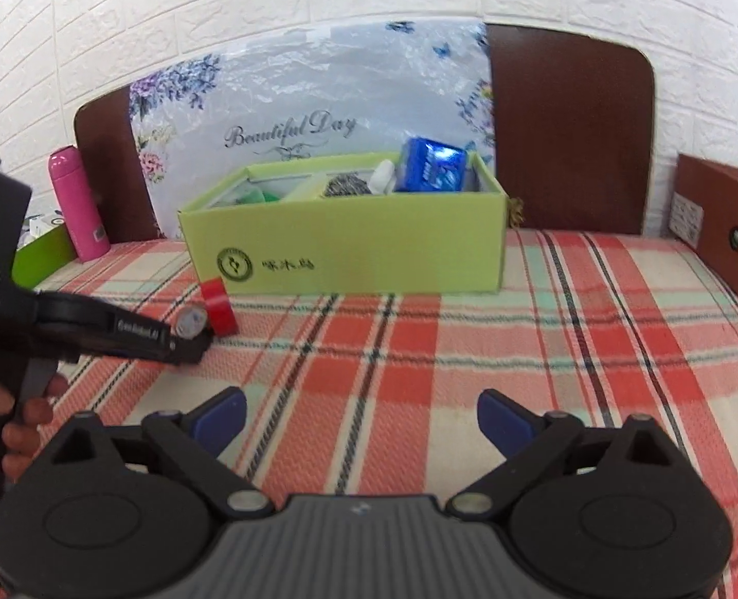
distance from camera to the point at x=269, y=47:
0.37 metres
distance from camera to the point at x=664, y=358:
0.22 metres
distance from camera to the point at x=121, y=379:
0.26 metres
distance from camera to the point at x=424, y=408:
0.22 metres
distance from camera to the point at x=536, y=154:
0.39 metres
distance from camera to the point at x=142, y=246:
0.50 metres
